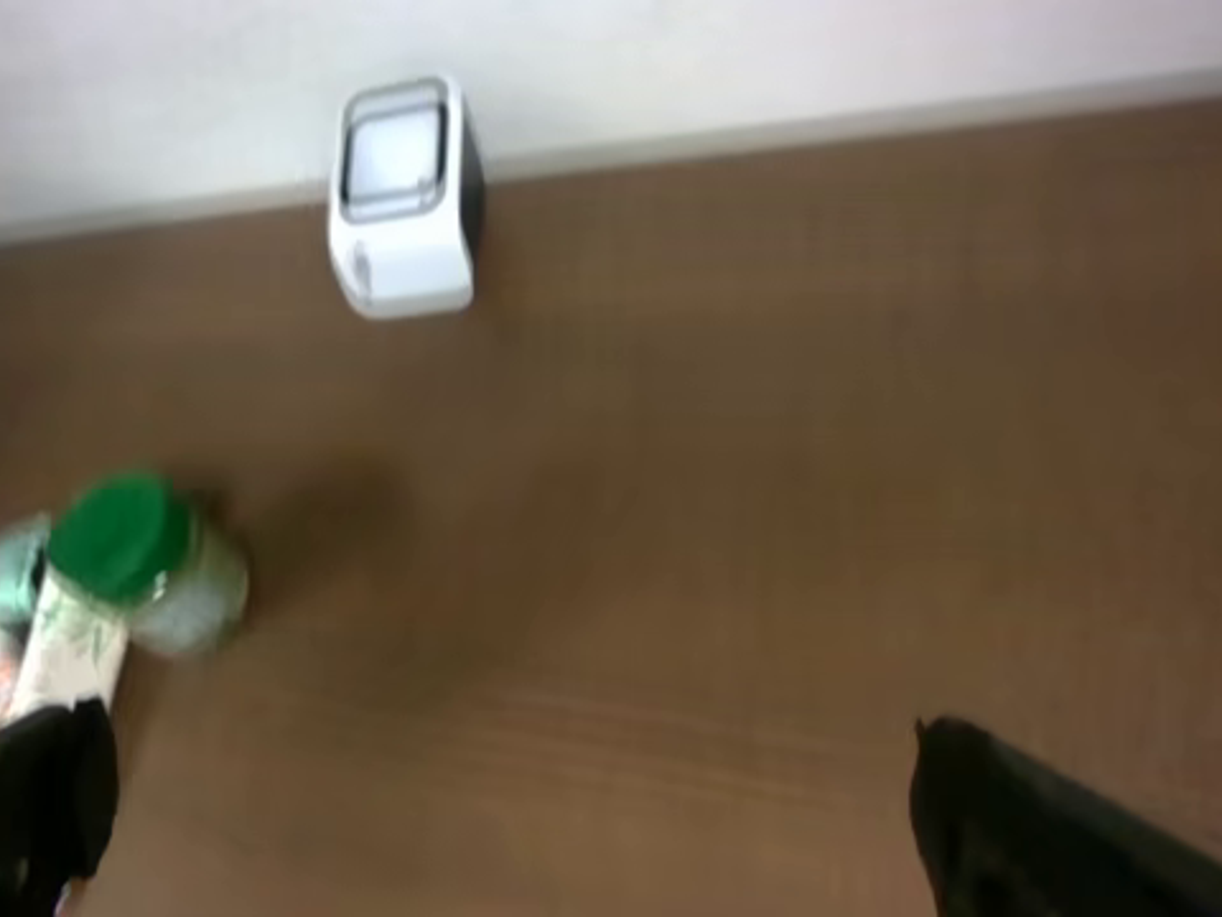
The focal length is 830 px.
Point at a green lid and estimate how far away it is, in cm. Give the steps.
Position in the image: (123, 533)
Opposite edges: (76, 584), (170, 490)
Size in the image = √((170 − 76)² + (584 − 490)²) = 133 px
Physical size ≈ 5.9 cm
Depth = focal length × physical size ÷ size in the image = 830 × 5.9 ÷ 133 = 36.8 cm
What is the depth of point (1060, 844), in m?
0.070
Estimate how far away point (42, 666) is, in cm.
41.5
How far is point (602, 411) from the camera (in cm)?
45.8
